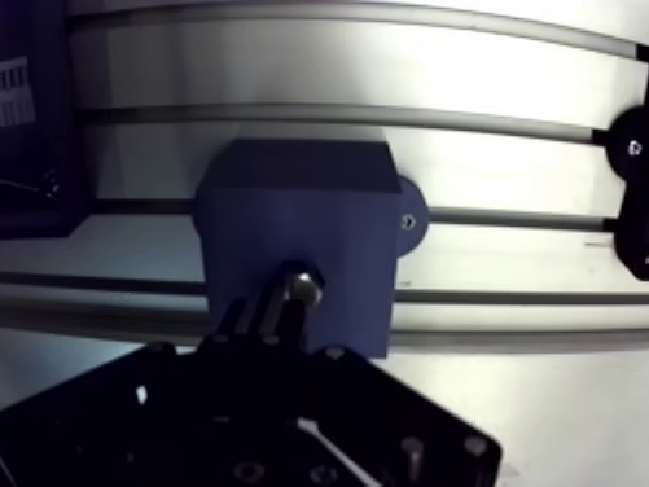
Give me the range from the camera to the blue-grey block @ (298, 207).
176 millimeters
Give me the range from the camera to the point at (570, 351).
274 millimeters
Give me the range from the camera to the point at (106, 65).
220 millimeters
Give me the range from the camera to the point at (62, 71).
207 millimeters
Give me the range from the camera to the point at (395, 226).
178 millimeters
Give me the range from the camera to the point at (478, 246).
257 millimeters
